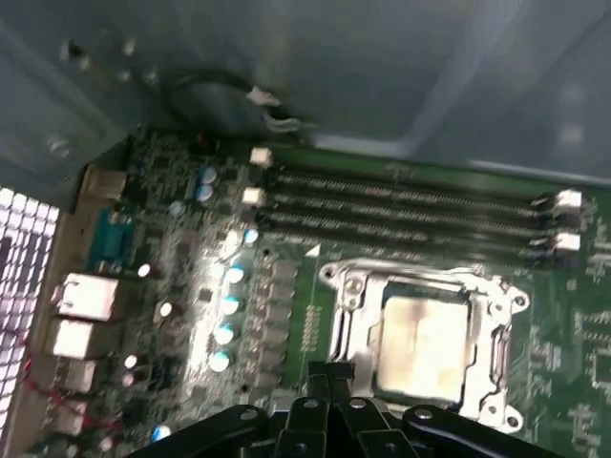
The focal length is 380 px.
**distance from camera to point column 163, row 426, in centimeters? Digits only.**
17.7

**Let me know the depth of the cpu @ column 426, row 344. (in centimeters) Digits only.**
17.6

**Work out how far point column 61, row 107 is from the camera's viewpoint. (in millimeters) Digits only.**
122

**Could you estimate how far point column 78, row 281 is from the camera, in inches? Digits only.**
6.4

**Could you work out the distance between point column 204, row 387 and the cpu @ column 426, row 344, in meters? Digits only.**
0.108

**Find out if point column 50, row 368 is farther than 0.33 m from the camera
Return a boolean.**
false

